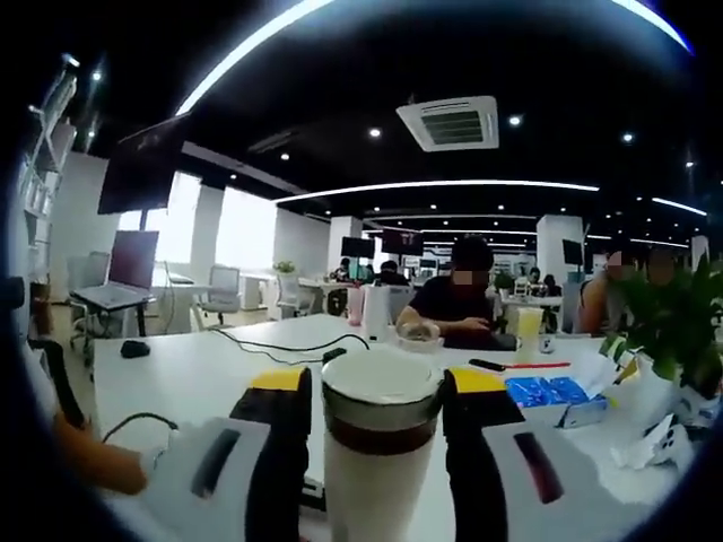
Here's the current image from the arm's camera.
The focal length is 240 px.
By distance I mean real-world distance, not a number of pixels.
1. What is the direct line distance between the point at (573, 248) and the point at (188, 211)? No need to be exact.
22 feet
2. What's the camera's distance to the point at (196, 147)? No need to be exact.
10 feet
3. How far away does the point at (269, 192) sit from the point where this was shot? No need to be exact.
18 feet
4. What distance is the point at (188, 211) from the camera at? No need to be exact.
12 feet
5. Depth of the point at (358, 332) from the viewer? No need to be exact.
3 feet
